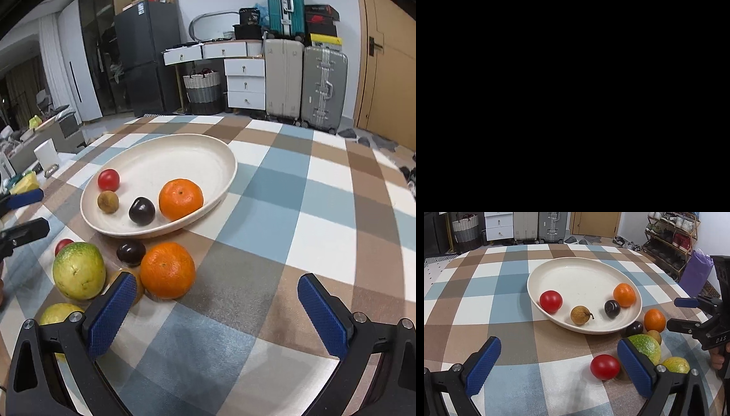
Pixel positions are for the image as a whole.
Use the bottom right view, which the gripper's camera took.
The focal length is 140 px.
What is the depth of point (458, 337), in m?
0.169
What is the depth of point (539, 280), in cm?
27.8
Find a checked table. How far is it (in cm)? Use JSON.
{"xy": [508, 300], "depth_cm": 24.5}
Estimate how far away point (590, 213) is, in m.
2.128
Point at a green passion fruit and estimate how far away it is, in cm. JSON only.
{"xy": [645, 348], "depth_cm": 13.2}
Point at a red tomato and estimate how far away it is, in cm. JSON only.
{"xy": [550, 301], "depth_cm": 20.9}
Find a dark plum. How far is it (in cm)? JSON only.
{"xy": [612, 308], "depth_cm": 21.6}
